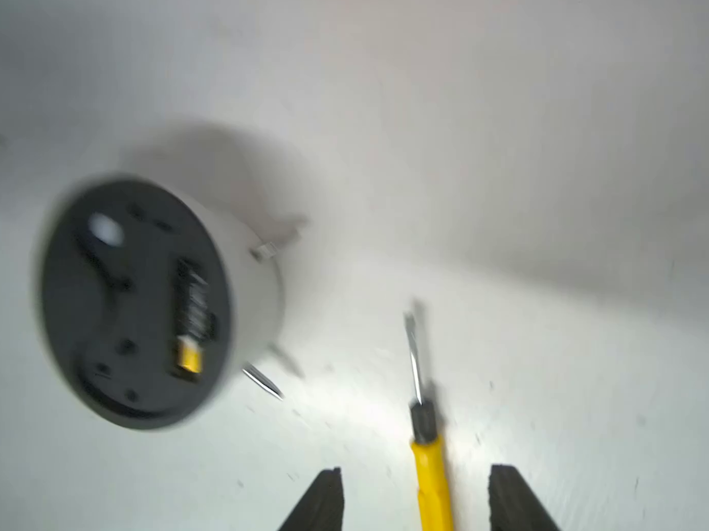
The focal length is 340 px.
In this wrist-cam shot, should you move up or down to point straight at the screwdriver at [431, 484]?
down
Along the approach axis only, how far from the fingertips to the battery at [192, 325] (centimeters)? Number only.
7.6
How far left or right should I steer the arm to line up with the battery at [192, 325] (centimeters)?
10.3 to the left
